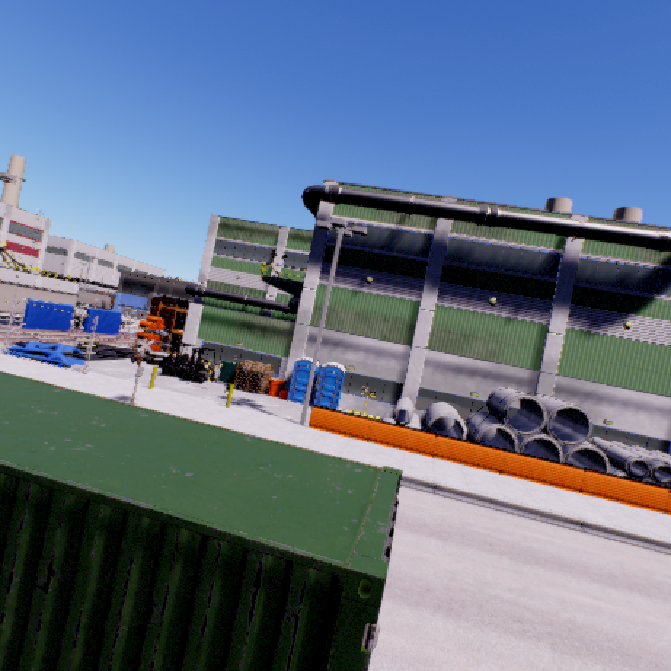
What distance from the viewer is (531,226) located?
28305 mm

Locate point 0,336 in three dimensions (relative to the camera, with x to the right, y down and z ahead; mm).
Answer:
(-23024, 116, 31590)

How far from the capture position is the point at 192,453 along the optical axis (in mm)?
3777

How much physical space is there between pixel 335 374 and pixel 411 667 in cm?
2242

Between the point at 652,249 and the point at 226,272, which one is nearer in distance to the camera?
the point at 652,249

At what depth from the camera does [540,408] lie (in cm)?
2357

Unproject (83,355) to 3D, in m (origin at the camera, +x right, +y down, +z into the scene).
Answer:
(-16.55, 1.35, 30.27)

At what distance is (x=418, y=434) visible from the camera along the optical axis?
21.5 metres

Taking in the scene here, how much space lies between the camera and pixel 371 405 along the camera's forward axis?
31.1 m

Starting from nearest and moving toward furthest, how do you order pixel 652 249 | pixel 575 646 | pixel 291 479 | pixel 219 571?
pixel 219 571, pixel 291 479, pixel 575 646, pixel 652 249

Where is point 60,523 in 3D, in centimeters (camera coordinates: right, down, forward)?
(-162, 110, 271)

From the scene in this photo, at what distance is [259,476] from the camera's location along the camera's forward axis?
3.55 m

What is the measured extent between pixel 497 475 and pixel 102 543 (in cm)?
2028

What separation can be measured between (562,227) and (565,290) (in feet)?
12.8

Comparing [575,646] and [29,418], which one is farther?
[575,646]

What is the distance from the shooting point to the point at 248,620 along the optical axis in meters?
2.48

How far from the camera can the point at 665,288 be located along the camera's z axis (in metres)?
28.5

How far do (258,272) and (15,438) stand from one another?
4727 cm

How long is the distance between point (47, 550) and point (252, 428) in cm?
1737

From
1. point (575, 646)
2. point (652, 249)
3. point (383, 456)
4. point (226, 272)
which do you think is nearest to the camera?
point (575, 646)

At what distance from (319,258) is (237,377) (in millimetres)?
9764

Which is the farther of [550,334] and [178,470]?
[550,334]

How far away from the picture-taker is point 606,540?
1540 cm
